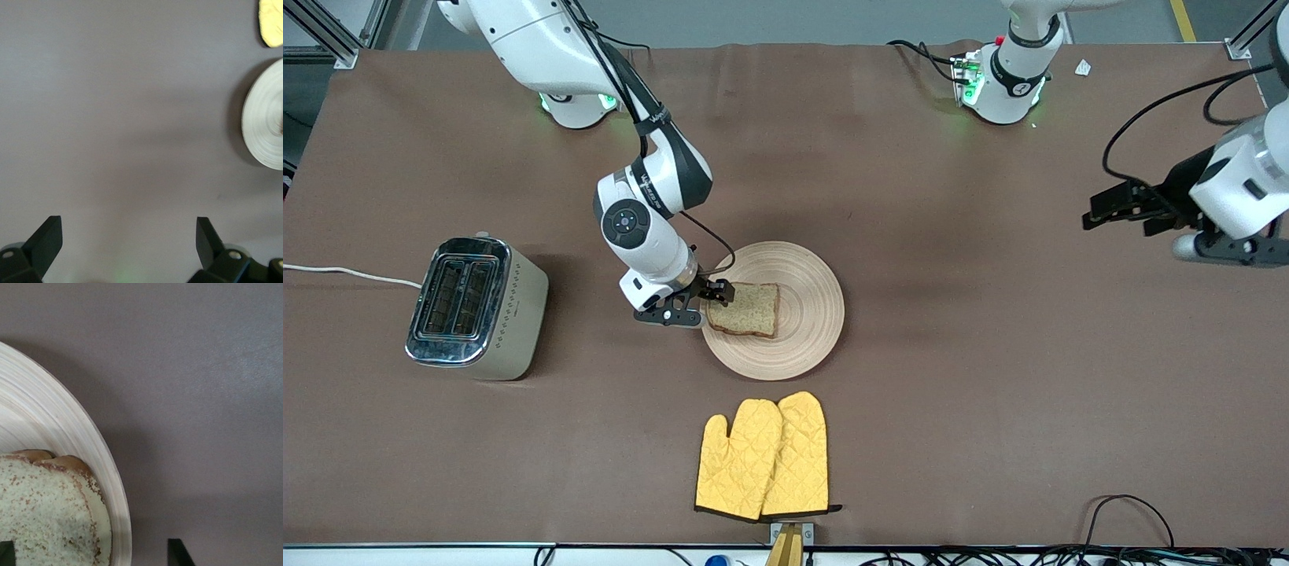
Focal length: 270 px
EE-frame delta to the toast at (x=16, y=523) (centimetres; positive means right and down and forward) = (-5.4, -0.3, +2.7)
